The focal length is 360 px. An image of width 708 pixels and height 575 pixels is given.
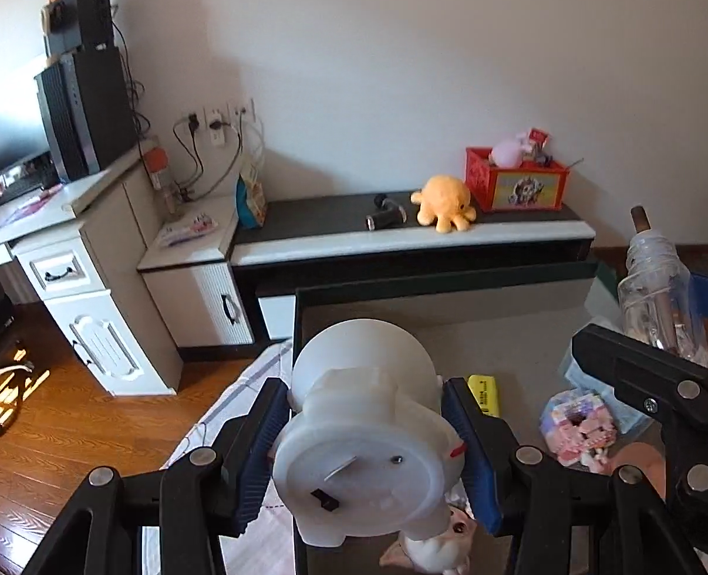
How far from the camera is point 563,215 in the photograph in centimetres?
111.3

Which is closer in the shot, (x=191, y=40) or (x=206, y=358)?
(x=191, y=40)

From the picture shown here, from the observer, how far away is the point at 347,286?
27.7 cm

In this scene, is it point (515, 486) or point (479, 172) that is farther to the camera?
point (479, 172)

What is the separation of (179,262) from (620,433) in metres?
1.040

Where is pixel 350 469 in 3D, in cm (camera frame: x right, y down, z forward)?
(-0.1, 3.7, 6.7)

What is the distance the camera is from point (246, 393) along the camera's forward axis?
0.267 meters

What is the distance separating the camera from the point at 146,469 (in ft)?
2.883

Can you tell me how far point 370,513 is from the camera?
70 millimetres

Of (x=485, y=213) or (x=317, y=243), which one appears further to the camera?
(x=485, y=213)

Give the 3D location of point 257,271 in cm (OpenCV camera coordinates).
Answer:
(-28.4, -4.8, 103.8)

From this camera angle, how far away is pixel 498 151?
1.098 m

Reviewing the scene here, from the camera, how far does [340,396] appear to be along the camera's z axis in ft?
0.231

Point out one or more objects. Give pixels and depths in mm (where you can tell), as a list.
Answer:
- striped tablecloth (253, 570): 159 mm
- yellow highlighter (485, 394)
- dark open box (306, 570): 128 mm
- white round-headed figurine (364, 435): 65 mm
- low cabinet (405, 247): 999 mm
- pink block toy (582, 426): 191 mm

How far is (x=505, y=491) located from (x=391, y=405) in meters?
0.033

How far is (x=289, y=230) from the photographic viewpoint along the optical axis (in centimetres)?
109.9

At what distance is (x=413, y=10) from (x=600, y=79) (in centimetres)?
81.7

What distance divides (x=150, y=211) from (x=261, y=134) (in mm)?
453
